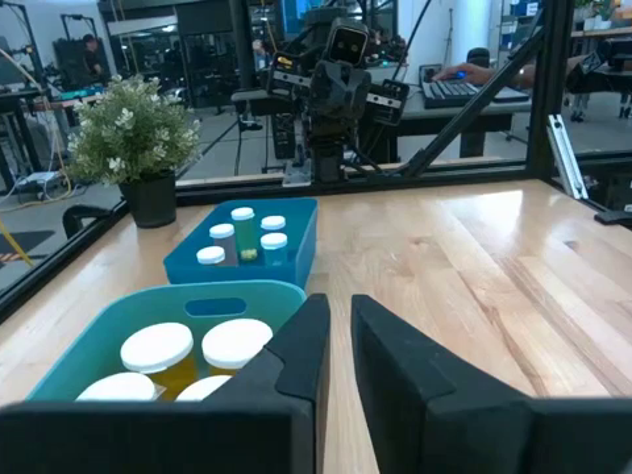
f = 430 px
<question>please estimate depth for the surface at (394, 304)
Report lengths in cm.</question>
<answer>41.7 centimeters</answer>
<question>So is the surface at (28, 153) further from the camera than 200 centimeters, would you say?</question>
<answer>Yes</answer>
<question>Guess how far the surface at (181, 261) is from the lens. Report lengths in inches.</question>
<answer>16.3 inches</answer>
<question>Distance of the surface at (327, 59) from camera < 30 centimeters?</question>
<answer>No</answer>
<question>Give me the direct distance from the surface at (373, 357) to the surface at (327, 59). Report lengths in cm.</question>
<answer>53.7 centimeters</answer>
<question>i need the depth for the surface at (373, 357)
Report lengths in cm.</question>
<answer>8.3 centimeters</answer>
